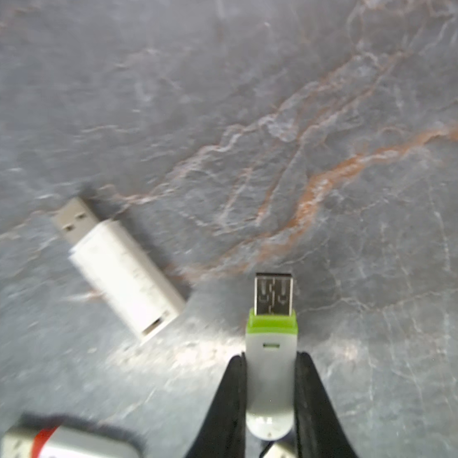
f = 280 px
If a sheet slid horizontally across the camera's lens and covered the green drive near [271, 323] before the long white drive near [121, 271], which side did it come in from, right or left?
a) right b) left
a
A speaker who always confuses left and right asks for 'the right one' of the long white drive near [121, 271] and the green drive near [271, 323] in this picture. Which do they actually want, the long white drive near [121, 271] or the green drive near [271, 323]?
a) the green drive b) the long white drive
b
